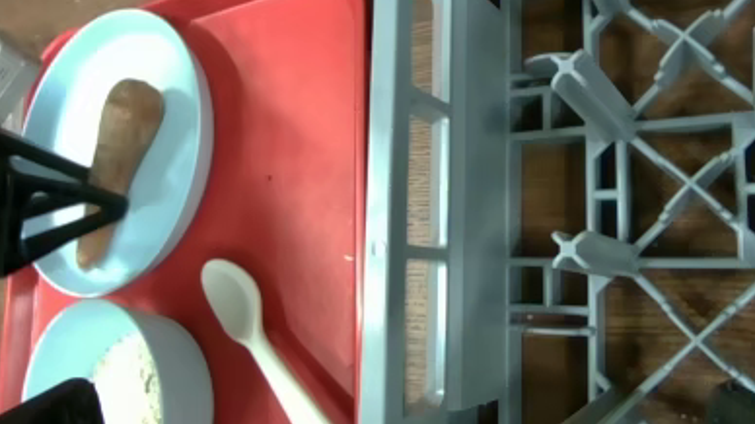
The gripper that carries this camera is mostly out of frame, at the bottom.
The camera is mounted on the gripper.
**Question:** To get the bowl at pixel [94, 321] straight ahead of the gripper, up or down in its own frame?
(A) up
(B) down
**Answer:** (B) down

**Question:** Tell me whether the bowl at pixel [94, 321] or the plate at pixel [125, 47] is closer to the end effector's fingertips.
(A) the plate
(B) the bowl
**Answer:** (B) the bowl

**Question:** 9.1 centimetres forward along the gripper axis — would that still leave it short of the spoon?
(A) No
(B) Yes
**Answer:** (B) Yes

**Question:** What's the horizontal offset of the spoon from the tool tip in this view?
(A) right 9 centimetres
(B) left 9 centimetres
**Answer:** (B) left 9 centimetres

